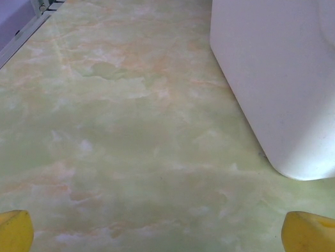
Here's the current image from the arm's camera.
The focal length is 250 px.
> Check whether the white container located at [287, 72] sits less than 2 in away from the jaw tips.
No.
